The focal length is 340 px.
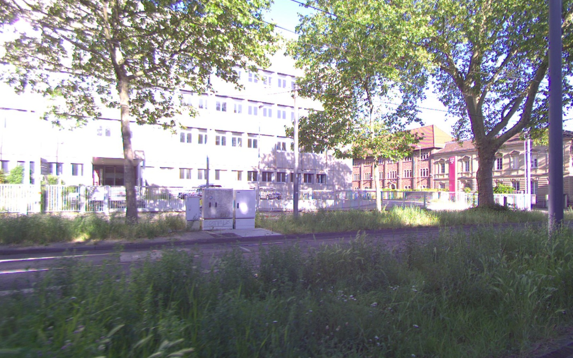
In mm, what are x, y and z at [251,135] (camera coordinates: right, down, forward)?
(-5079, -6140, 49940)

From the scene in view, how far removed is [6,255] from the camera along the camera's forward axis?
792 centimetres

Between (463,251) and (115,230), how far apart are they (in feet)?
32.9

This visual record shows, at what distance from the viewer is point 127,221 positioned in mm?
11604

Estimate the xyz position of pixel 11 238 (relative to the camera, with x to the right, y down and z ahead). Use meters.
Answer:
(-7.44, 1.56, 9.47)

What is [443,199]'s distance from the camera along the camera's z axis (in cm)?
4252

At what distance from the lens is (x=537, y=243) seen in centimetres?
517

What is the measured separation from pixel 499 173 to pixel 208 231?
60.7 m

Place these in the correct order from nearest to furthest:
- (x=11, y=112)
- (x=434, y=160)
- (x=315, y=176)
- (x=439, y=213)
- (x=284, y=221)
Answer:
(x=284, y=221) < (x=439, y=213) < (x=11, y=112) < (x=315, y=176) < (x=434, y=160)

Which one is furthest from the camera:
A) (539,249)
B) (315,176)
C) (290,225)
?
(315,176)

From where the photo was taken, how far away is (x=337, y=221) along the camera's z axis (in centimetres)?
1370

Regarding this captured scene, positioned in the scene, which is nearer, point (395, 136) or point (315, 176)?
point (395, 136)

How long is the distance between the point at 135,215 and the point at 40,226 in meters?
2.94

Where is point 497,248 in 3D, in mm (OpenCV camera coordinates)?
(3411, 1072, 5311)

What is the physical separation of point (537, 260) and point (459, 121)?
25.9 meters

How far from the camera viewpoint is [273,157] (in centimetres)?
5108

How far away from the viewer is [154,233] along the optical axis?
1093 cm

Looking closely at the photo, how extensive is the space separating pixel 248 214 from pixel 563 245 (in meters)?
10.4

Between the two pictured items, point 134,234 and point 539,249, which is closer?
point 539,249

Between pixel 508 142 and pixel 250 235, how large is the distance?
59795 millimetres

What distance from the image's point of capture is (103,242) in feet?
30.8

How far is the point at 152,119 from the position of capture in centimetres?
1631

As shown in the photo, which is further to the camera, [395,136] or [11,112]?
[11,112]
